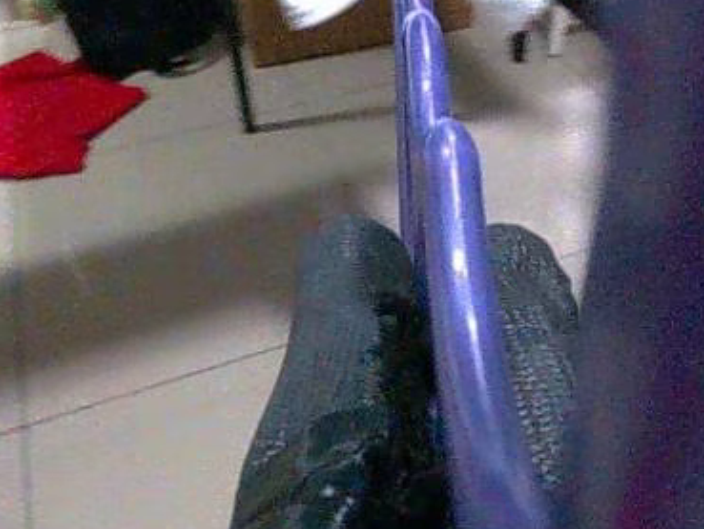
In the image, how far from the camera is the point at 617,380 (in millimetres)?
73

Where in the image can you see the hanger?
(426, 119)

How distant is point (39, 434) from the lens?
1.144 metres

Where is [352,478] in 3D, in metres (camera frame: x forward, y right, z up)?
(0.060, 0.000, -0.016)

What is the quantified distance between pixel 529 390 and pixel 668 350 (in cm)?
1.4

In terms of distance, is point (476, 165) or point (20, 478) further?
point (20, 478)

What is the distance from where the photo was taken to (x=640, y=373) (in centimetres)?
7.2

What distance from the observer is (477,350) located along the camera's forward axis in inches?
2.71

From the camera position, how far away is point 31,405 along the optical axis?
3.870 feet

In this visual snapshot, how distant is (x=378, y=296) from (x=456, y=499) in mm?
21

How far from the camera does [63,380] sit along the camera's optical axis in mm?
1205

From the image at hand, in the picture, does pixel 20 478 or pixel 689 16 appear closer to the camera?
pixel 689 16

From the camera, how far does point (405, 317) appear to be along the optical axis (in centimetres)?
7.6

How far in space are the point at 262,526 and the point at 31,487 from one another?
1.149 m

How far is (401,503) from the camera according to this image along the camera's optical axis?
0.065 metres

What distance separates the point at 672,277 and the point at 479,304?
19 mm

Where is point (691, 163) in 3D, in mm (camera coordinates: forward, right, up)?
(69, 31, 9)
